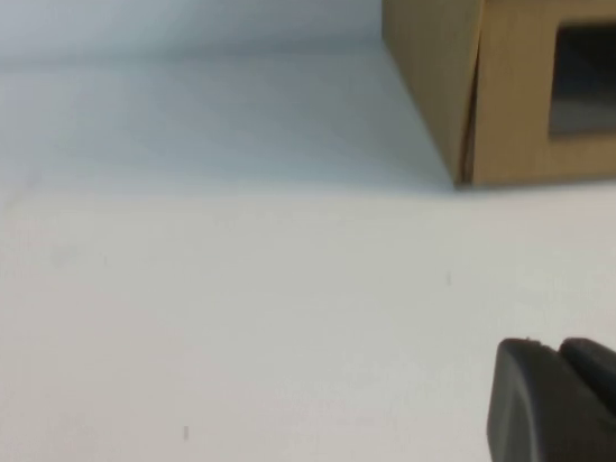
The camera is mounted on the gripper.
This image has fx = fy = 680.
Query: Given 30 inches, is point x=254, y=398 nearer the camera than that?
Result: Yes
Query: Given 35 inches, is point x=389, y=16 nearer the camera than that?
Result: Yes
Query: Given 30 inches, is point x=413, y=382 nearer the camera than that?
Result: Yes
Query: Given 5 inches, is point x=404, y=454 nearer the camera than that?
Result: No
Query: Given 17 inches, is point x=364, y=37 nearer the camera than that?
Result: No
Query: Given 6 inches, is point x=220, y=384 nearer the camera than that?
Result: No
